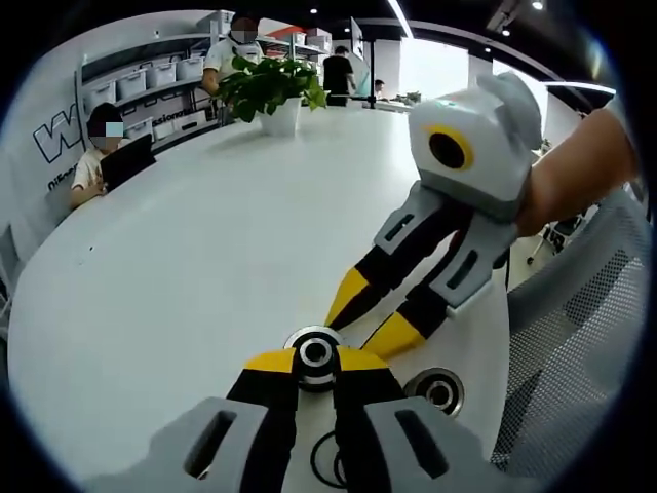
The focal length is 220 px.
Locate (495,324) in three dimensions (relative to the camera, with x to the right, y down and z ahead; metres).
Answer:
(0.157, 0.068, 0.146)

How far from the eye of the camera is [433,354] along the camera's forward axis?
13.4 centimetres

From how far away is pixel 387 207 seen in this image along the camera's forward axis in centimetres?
28.2

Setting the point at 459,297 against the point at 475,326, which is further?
the point at 475,326

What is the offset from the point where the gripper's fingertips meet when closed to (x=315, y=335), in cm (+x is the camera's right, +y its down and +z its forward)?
(-1.0, -0.3, 1.8)

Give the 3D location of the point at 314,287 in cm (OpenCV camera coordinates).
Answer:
(-0.9, 3.2, 18.5)

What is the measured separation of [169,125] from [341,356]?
8.324 feet

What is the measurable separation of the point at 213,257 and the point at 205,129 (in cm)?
253.2

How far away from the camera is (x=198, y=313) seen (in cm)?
16.0

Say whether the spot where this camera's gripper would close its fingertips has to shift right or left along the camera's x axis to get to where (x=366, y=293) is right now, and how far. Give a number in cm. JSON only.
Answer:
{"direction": "right", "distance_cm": 2.5}

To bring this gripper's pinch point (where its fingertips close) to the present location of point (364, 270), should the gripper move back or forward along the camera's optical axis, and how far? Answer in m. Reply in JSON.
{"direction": "forward", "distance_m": 0.035}

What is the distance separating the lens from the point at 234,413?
0.05 m

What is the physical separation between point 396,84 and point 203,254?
5.16m

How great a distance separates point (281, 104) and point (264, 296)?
0.62m

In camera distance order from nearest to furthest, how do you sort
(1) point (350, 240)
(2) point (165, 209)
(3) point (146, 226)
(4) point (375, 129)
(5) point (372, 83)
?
(1) point (350, 240) < (3) point (146, 226) < (2) point (165, 209) < (4) point (375, 129) < (5) point (372, 83)

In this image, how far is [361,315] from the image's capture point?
160mm

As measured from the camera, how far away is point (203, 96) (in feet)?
6.05

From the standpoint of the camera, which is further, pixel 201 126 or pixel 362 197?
pixel 201 126

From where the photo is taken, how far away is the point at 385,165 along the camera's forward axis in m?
0.40

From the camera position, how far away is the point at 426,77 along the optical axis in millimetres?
3118

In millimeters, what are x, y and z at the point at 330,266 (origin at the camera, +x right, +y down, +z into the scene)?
(4, 15, 203)

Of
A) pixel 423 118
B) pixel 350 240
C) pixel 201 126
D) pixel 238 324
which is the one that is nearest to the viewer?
pixel 423 118

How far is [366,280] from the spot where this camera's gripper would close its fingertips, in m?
0.05

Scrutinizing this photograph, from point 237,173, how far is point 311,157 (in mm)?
160

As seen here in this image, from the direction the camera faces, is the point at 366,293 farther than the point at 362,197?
No

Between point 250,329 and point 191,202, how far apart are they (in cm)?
26.9

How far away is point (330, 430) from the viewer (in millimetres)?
99
